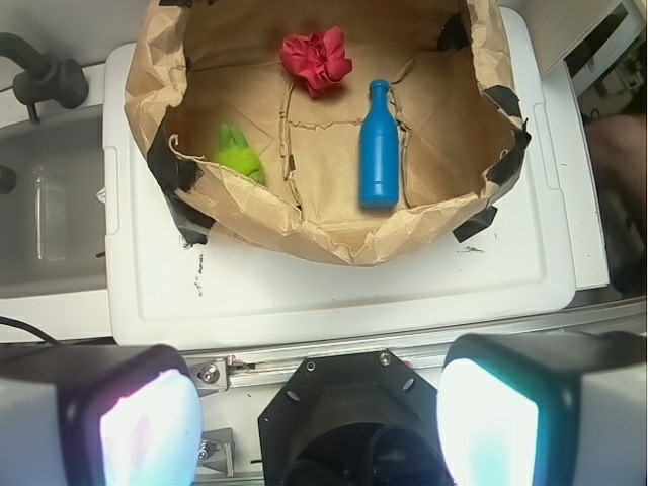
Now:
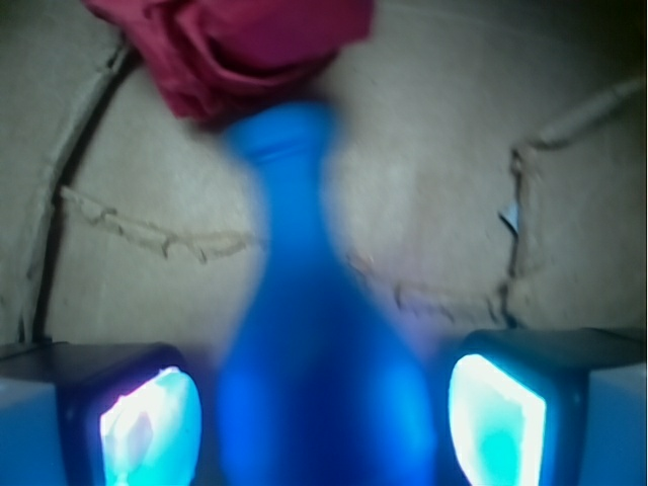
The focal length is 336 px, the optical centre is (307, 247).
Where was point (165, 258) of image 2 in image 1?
[315, 130]
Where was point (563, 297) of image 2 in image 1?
[409, 116]
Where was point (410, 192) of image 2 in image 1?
[368, 102]
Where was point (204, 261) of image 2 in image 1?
[324, 129]
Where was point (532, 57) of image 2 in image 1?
[389, 64]
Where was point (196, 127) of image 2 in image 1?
[314, 99]
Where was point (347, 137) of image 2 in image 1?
[350, 93]
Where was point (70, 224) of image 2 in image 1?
[289, 127]
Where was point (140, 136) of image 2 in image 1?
[300, 104]
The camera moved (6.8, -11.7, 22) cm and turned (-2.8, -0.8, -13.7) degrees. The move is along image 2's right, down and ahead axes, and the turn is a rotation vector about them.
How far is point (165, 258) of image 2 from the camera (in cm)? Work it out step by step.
Same point in image 1: (315, 130)
Lens distortion: small
Corrected for the turn = (315, 130) rotated by (2.8, 0.8, 13.7) degrees = (350, 117)
Disparity in x = 350 − 165 = 185 px
Pixels from centre = 350 − 307 = 43 px
Depth = (focal length × move right − pixels from centre × move ahead) / disparity = (336 × 6.8 − 43 × 22) / 185 = (2284.8 − 946) / 185 = 1338.8 / 185 = 7.2 cm
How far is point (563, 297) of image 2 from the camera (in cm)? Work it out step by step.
Same point in image 1: (409, 116)
Lens distortion: too large to triangulate
Depth by eye ≈ 6.8 cm
